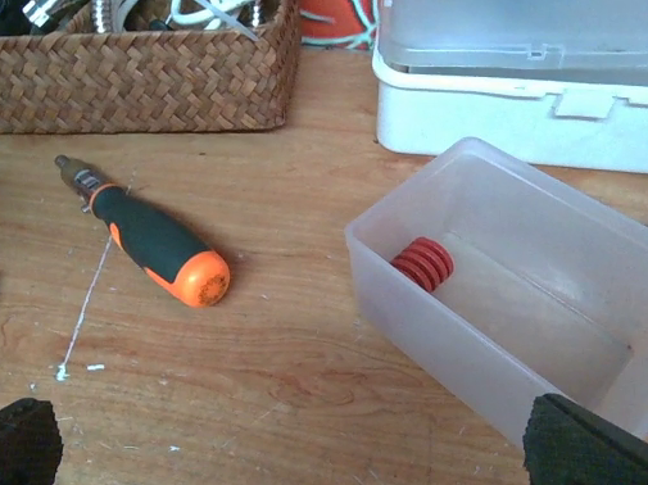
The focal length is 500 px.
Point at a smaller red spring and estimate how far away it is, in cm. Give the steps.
Pixel: (426, 263)
Opposite edges: (408, 246), (443, 280)
Size in pixels = √((443 − 408)² + (280 − 246)²) = 49 px
True size ≈ 2.8 cm
Depth = focal length × true size ÷ size in pixels = 500 × 2.8 ÷ 49 = 28.6 cm
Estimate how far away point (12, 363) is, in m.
0.28
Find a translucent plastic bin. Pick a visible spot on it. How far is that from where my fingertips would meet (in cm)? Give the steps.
Where the fingertips would meet: pixel (291, 420), depth ≈ 9.6 cm
Translucent plastic bin: pixel (569, 299), depth ≈ 29.0 cm
Ahead = object depth − fingertip depth = 29.0 − 9.6 = 19.4 cm
Right of the fingertips ≈ 16.4 cm
Down from the fingertips ≈ -0.3 cm
Straight-line distance = √(ahead² + right² + down²) = √(19.4² + 16.4² + (-0.3)²) = 25.4 cm
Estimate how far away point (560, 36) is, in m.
0.29
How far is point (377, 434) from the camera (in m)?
0.25
